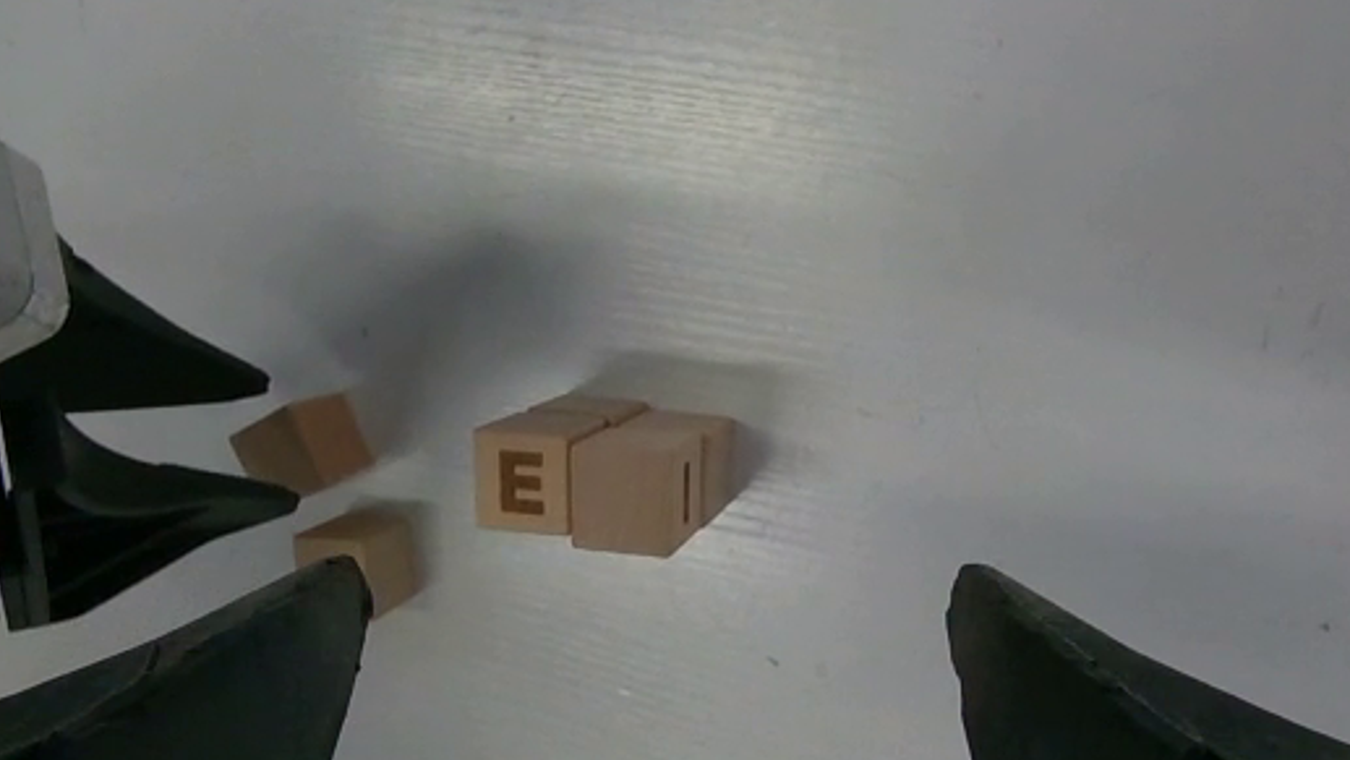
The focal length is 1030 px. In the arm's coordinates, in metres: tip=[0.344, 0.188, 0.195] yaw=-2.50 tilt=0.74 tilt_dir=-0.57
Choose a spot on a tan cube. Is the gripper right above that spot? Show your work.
Tan cube: pixel (306, 447)
Going straight down, the gripper lands at: (859, 408)
Gap right in the picture ≈ -0.182 m
Gap up in the picture ≈ -0.016 m
Picture right, in the arm's axes = (cos(yaw), sin(yaw)) = (cos(-2.50), sin(-2.50)) = (-0.801, -0.598)
Picture up, in the arm's axes = (-sin(yaw), cos(yaw)) = (0.598, -0.801)
Move = gap right · picture right + gap up · picture up = -0.182 · (-0.801, -0.598) + (-0.016) · (0.598, -0.801) = (0.136, 0.122) m
New position = tip + move = (0.344, 0.188) + (0.136, 0.122) = (0.480, 0.310) m
Length of the move = √(0.136² + 0.122²) = 0.183 m
Lined up (within 0.02 m)? 0.183 ≥ 0.02, so no
